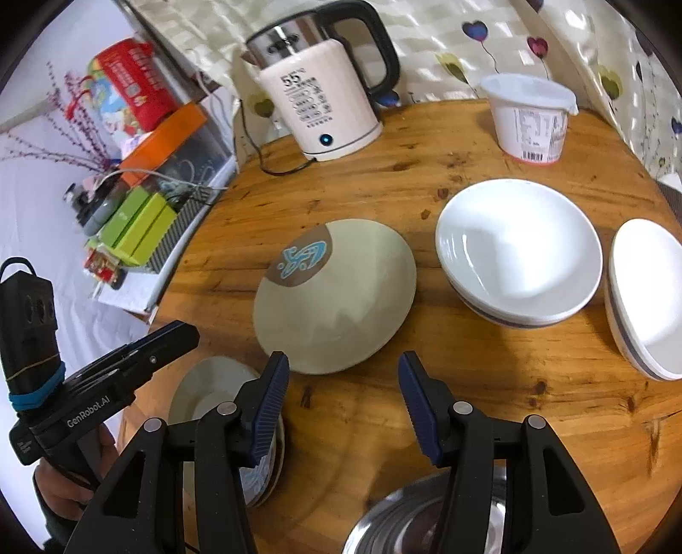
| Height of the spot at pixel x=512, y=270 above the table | 22 millimeters |
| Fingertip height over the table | 64 millimeters |
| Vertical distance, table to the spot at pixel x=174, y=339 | 97 millimeters |
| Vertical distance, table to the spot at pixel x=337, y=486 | 0 millimeters |
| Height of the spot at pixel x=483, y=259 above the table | 39 millimeters |
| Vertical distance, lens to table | 183 millimeters |
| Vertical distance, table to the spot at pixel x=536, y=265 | 24 millimeters |
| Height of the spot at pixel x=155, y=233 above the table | 44 millimeters |
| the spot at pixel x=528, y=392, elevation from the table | 0 millimeters |
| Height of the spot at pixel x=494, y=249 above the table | 35 millimeters |
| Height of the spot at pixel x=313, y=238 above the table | 17 millimeters |
